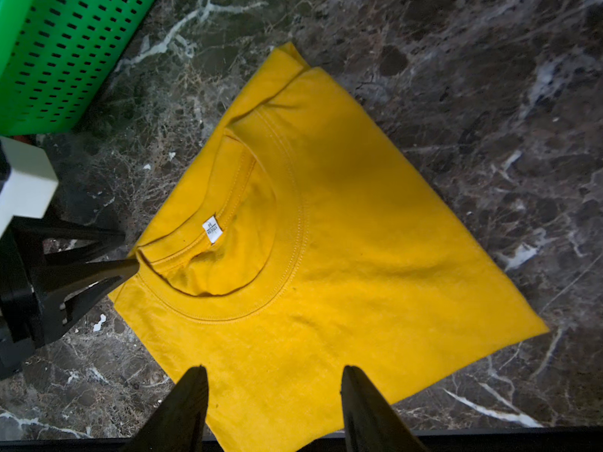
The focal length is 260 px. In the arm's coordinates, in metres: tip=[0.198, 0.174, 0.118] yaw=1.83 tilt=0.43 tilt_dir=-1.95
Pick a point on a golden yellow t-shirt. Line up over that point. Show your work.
Golden yellow t-shirt: at (343, 273)
Spot straight below the gripper: (318, 276)
Error right in the picture ≈ 0.017 m
Error up in the picture ≈ 0.005 m
Picture right, in the arm's axes = (cos(yaw), sin(yaw)) = (cos(1.83), sin(1.83)) = (-0.256, 0.967)
Picture up, in the arm's axes = (-sin(yaw), cos(yaw)) = (-0.967, -0.256)
Move = error right × picture right + error up × picture up = 0.017 × (-0.256, 0.967) + 0.005 × (-0.967, -0.256) = (-0.009, 0.015) m
New position = tip + move = (0.198, 0.174) + (-0.009, 0.015) = (0.189, 0.189) m
Distance to move = √((-0.009)² + 0.015²) = 0.017 m
Lined up before the move (within 0.02 m)? 0.017 < 0.02, so yes
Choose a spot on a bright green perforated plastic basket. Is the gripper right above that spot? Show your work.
Bright green perforated plastic basket: at (45, 49)
Spot straight below the gripper: (318, 276)
Error right in the picture ≈ -0.177 m
Error up in the picture ≈ 0.142 m
Picture right, in the arm's axes = (cos(yaw), sin(yaw)) = (cos(1.83), sin(1.83)) = (-0.256, 0.967)
Picture up, in the arm's axes = (-sin(yaw), cos(yaw)) = (-0.967, -0.256)
Move = error right × picture right + error up × picture up = -0.177 × (-0.256, 0.967) + 0.142 × (-0.967, -0.256) = (-0.092, -0.208) m
New position = tip + move = (0.198, 0.174) + (-0.092, -0.208) = (0.106, -0.034) m
Distance to move = √((-0.092)² + (-0.208)²) = 0.227 m
Lined up (within 0.02 m)? 0.227 ≥ 0.02, so no
